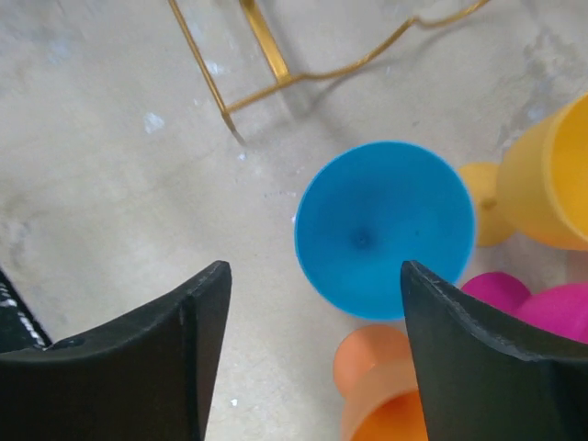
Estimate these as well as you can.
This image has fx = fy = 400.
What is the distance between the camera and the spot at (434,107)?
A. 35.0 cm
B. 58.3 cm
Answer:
A
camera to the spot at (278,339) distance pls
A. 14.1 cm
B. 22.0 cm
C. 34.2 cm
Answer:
C
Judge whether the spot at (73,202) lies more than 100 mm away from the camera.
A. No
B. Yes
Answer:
B
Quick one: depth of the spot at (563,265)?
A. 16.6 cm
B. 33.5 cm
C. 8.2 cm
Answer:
B
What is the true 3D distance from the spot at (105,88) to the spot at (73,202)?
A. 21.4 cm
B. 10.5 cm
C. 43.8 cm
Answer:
B
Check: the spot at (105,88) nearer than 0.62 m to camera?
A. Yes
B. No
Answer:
A
